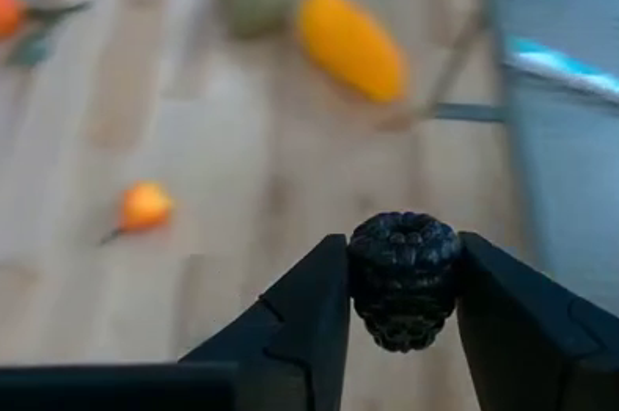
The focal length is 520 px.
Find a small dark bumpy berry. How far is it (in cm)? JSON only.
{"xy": [402, 278], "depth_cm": 9.2}
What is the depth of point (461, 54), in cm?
47.4
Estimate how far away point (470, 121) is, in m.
0.438
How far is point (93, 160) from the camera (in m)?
0.368
